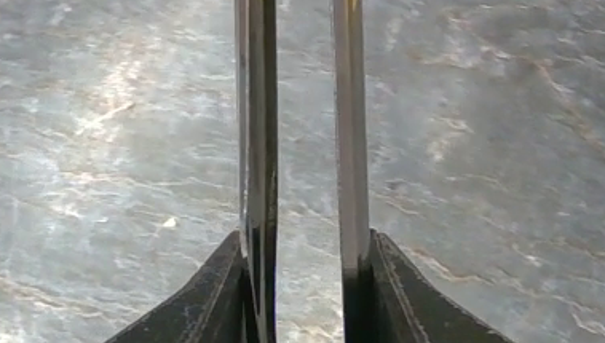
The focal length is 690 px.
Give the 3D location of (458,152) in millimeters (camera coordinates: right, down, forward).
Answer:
(62, -8, 269)

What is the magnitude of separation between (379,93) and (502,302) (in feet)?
0.329

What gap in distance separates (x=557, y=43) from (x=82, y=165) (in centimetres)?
19.5

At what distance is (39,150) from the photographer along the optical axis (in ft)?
0.944

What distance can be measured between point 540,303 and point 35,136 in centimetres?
21.9

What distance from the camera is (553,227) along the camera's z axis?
0.892 ft

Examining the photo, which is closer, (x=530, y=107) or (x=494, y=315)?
(x=530, y=107)

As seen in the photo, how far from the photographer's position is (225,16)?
26.6 centimetres

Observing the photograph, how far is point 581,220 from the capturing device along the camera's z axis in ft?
0.885

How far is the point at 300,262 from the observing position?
0.942 feet

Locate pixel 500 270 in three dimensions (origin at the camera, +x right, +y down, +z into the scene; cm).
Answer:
(8.1, 4.0, 27.8)

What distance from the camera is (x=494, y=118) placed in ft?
0.866

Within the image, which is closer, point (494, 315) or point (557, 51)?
point (557, 51)

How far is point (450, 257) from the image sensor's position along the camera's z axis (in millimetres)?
279

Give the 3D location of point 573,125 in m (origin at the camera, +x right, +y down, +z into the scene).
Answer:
(0.104, -0.018, 0.261)

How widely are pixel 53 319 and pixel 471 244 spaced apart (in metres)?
0.184

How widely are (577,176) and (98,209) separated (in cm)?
19.5

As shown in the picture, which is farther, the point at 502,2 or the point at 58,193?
the point at 58,193

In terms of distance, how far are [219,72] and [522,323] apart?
16.1 centimetres

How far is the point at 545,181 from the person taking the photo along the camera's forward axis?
268 mm

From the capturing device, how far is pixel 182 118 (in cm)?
27.8
